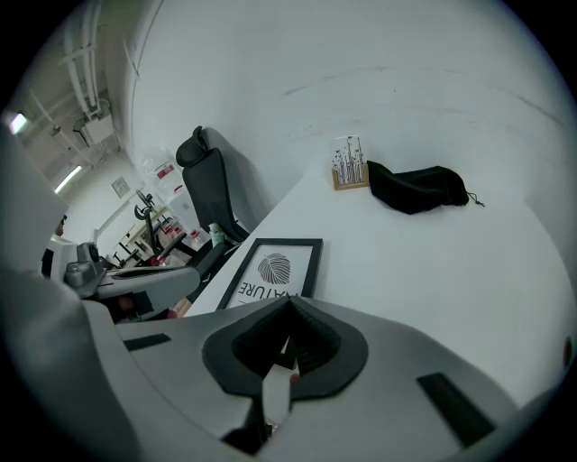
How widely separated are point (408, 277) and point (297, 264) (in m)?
0.18

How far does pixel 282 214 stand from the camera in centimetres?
37.8

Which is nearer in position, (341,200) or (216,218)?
(341,200)

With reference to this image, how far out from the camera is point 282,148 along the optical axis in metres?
0.50

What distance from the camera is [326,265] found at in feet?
0.72

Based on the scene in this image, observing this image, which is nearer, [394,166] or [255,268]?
[255,268]

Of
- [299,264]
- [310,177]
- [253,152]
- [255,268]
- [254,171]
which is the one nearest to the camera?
[299,264]

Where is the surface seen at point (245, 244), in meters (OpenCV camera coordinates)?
(-0.109, 0.034, 0.328)

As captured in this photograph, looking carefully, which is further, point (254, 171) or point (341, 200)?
point (254, 171)

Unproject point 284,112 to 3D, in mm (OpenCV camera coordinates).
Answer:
(-18, -415, 390)

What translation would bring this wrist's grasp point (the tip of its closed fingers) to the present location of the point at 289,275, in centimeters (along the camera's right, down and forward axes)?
(0.8, 2.2, 11.3)

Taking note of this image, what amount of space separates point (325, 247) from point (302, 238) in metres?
0.05

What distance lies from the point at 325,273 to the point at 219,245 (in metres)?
0.53

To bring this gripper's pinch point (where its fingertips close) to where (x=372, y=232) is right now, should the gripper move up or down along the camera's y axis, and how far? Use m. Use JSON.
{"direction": "up", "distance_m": 0.050}

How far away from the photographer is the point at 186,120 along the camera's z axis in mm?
603

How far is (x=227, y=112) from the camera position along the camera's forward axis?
47.2 centimetres

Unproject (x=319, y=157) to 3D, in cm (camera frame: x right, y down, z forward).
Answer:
(11.0, -26.6, 45.5)

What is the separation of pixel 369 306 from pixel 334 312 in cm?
11.6

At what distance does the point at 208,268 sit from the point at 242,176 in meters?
0.53

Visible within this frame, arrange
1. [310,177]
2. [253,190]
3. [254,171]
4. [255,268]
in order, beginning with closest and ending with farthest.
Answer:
[255,268] < [310,177] < [254,171] < [253,190]

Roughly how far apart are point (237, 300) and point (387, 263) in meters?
0.26

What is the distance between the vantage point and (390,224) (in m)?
0.24

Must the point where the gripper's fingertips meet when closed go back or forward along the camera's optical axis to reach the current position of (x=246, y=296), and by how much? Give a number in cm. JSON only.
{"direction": "forward", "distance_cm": 10.7}

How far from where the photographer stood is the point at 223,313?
0.07 meters

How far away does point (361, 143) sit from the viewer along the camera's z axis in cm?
31.4

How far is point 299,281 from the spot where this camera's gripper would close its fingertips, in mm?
107

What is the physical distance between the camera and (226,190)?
2.162 feet
